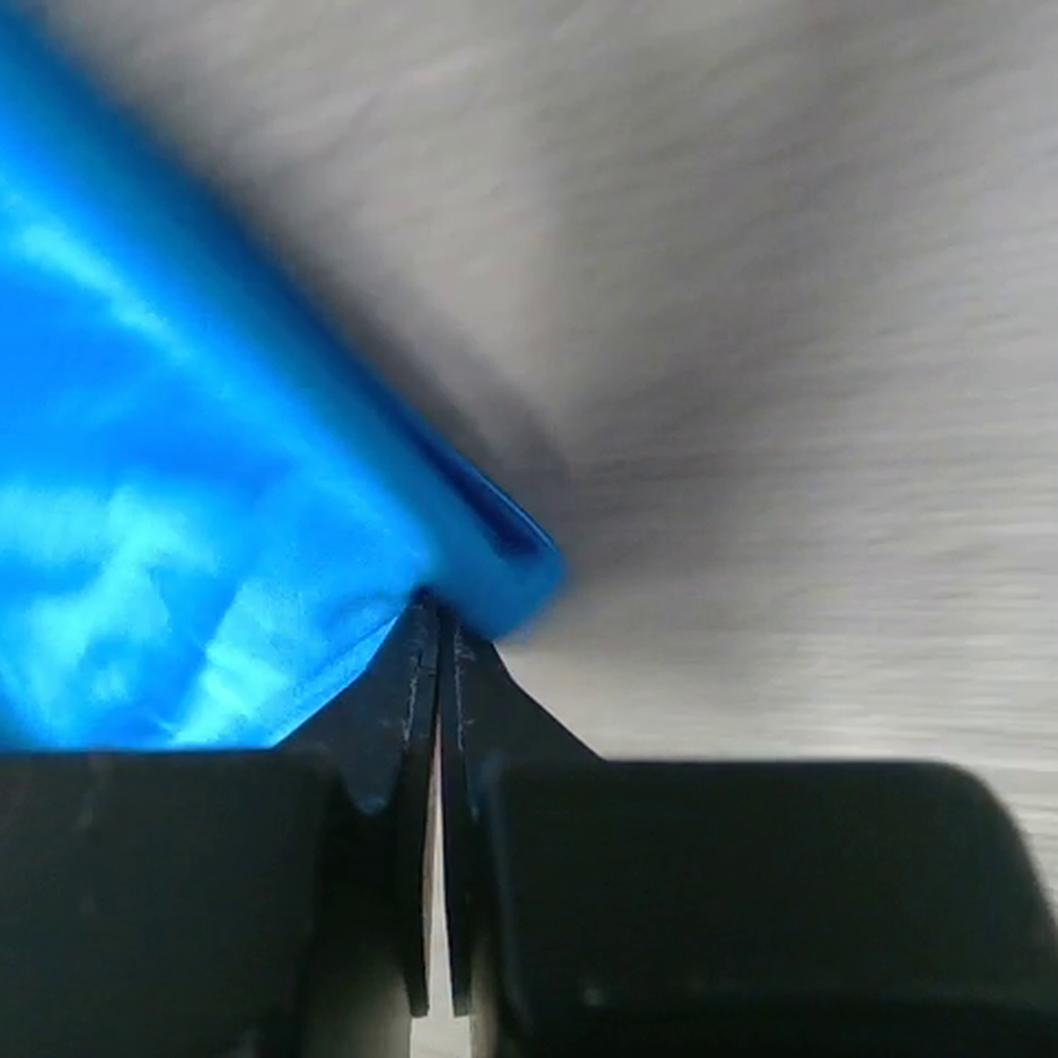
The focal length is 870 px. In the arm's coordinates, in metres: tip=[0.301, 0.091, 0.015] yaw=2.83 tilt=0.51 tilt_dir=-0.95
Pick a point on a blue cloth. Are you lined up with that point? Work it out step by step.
Blue cloth: pixel (84, 494)
Going straight down, the gripper lands at: (451, 618)
Offset right in the picture ≈ -0.079 m
Offset up in the picture ≈ 0.007 m
Picture right, in the arm's axes = (cos(yaw), sin(yaw)) = (cos(2.83), sin(2.83)) = (-0.952, 0.307)
Picture up, in the arm's axes = (-sin(yaw), cos(yaw)) = (-0.307, -0.952)
Move = offset right · picture right + offset up · picture up = -0.079 · (-0.952, 0.307) + 0.007 · (-0.307, -0.952) = (0.073, -0.031) m
New position = tip + move = (0.301, 0.091) + (0.073, -0.031) = (0.374, 0.060) m
Length of the move = √(0.073² + (-0.031)²) = 0.079 m
Lined up (within 0.02 m)? 0.079 ≥ 0.02, so no
